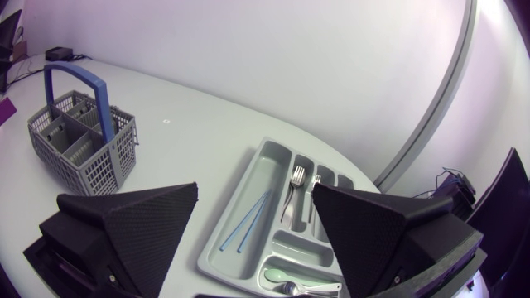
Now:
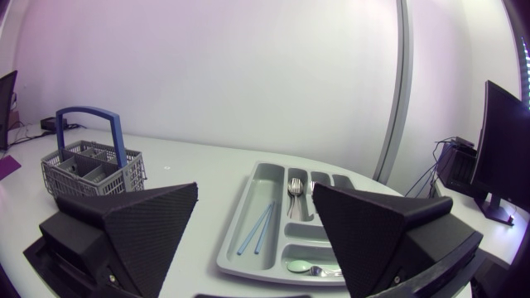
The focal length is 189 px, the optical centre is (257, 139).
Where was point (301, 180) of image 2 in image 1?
[305, 171]
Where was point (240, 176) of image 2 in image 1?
[243, 147]
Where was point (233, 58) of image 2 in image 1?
[267, 10]
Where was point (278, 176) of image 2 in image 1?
[283, 159]
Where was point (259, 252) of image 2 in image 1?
[242, 252]
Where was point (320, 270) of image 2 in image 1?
[294, 286]
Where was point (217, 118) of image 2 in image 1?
[233, 71]
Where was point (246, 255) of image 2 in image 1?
[228, 252]
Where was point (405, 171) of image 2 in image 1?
[405, 181]
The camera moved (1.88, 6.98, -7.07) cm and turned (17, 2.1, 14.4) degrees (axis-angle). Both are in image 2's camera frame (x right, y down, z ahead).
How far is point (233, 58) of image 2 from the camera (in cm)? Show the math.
In image 1: (267, 10)
Lens distortion: too large to triangulate
Depth ~ 71.4 cm
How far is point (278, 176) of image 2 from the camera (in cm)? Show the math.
In image 1: (283, 159)
Lens distortion: small
Without the rotation = (283, 159) rotated by (-17, -2.1, -14.4) degrees = (289, 211)
Disparity in y = 211 - 176 = 35 px
Pixels from centre = 211 - 139 = 72 px
Depth = (focal length * move down - pixels from centre * move ahead) / disparity = (189 * 6.98 - 72 * (-7.07)) / 35 = (1319.22 - (-509.04)) / 35 = 1828.26 / 35 = 52.2 cm
